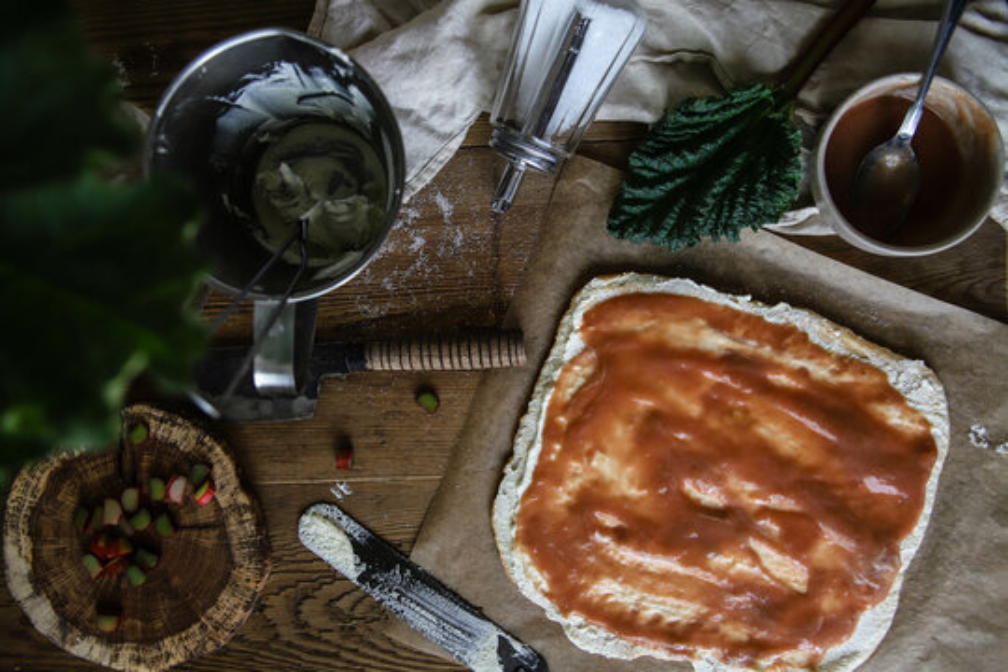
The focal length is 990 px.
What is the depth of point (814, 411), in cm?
67.7
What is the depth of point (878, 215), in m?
0.653
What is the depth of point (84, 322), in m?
0.394
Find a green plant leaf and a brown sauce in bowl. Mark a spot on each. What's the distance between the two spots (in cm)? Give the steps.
Green plant leaf: pixel (710, 170), depth ≈ 64.9 cm
Brown sauce in bowl: pixel (932, 172), depth ≈ 65.0 cm
Gap in the image plane ≈ 14.6 cm
Depth gap = 65.0 − 64.9 = 0.1 cm
Straight-line distance = √(gap in the image plane² + depth gap²) = √(14.6² + 0.1²) = 14.6 cm
